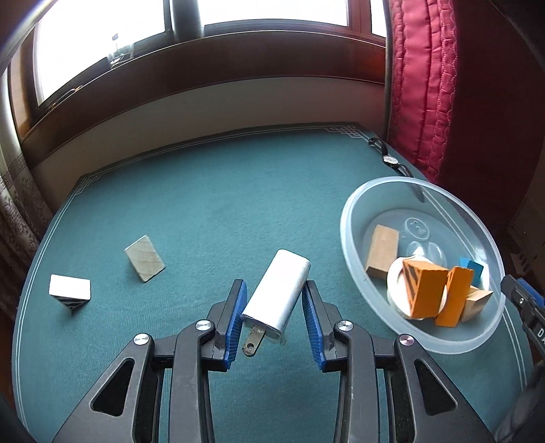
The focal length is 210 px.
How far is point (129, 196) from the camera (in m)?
0.297
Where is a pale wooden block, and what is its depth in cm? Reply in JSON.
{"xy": [146, 262], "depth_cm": 19.3}
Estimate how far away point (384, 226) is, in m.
0.209
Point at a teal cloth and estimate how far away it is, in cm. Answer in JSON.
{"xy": [218, 203], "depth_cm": 26.9}
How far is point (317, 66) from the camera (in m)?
0.350
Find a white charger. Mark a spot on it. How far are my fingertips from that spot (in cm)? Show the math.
Where the fingertips would meet: at (272, 285), depth ~ 13.1 cm
White charger: at (269, 308), depth ~ 9.2 cm
Ahead = object depth - fingertip depth = 9.2 - 13.1 = -3.9 cm
Right of the fingertips ~ -0.1 cm
Down from the fingertips ~ 0.1 cm
Distance = sqrt(ahead**2 + right**2 + down**2) = sqrt((-3.9)**2 + (-0.1)**2 + 0.1**2) = 3.9 cm
